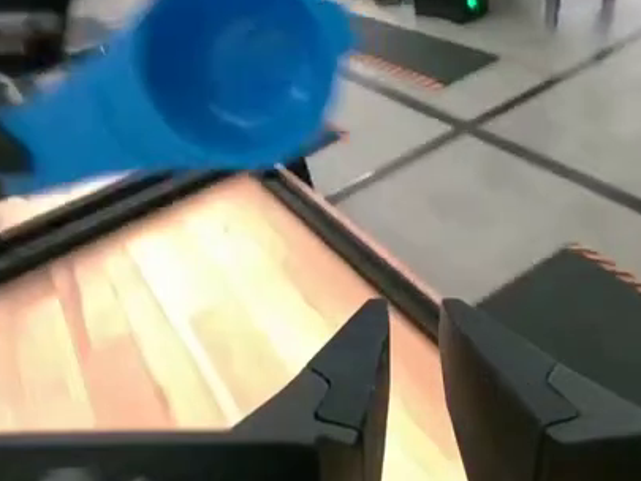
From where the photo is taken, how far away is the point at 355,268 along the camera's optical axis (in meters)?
0.476

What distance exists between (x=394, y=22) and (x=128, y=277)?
3363 millimetres

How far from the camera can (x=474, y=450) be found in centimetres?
8.5

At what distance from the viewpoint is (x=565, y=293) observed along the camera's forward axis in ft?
4.671

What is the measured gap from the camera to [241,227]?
56.3 cm

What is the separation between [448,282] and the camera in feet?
5.210

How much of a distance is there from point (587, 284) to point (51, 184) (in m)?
1.527

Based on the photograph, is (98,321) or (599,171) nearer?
(98,321)

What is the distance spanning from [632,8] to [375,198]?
2301 mm

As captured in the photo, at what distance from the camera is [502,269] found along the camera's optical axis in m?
1.580

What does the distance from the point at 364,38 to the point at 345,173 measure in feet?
5.080

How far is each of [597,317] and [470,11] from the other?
2.545 m

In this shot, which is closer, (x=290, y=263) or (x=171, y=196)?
(x=290, y=263)

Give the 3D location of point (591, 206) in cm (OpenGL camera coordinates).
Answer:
(95.8, 12.1, -171.6)

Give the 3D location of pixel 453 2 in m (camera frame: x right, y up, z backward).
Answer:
(0.874, 1.563, -3.258)

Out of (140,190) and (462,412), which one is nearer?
(462,412)

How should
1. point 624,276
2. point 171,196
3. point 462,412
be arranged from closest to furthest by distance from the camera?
point 462,412 < point 171,196 < point 624,276

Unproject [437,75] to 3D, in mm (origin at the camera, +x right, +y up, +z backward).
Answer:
(642, 903, -2733)

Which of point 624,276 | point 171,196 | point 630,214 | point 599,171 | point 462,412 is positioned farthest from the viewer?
point 599,171

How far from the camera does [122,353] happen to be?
0.460m

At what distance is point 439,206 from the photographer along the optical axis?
6.189 feet

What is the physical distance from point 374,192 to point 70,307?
1605 millimetres

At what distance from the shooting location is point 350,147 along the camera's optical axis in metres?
2.326
